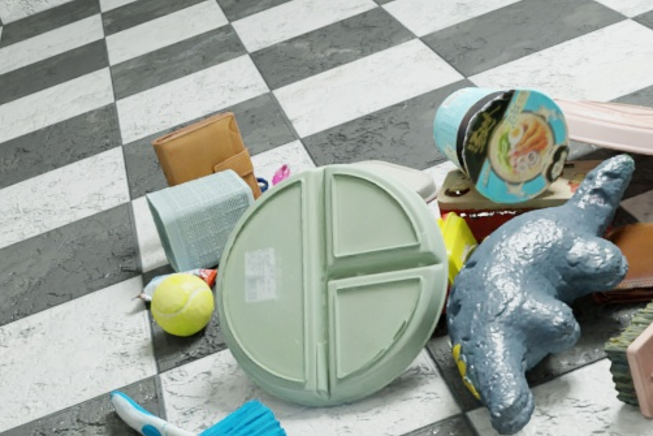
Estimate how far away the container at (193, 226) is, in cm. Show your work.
Opposite edges: (157, 233), (254, 200)
Actual size ≈ 12.1 cm
Size in the image = √((254 - 157)² + (233 - 200)²) = 102 px
Focal length ≈ 1190 px
Distance from the camera = focal length × actual size / size in the image = 1190 × 12.1 / 102 = 141.2 cm
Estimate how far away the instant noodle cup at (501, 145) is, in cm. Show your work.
Opposite edges: (434, 141), (568, 141)
Actual size ≈ 13.2 cm
Size in the image = 568 - 434 = 134 px
Distance from the camera = focal length × actual size / size in the image = 1190 × 13.2 / 134 = 117.2 cm
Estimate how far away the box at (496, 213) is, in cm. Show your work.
Opposite edges: (445, 174), (600, 163)
Actual size ≈ 15.6 cm
Size in the image = √((600 - 445)² + (174 - 163)²) = 155 px
Distance from the camera = focal length × actual size / size in the image = 1190 × 15.6 / 155 = 119.8 cm
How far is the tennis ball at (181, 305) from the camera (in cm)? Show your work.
Opposite edges: (148, 305), (214, 305)
Actual size ≈ 6.9 cm
Size in the image = 214 - 148 = 66 px
Distance from the camera = focal length × actual size / size in the image = 1190 × 6.9 / 66 = 124.4 cm
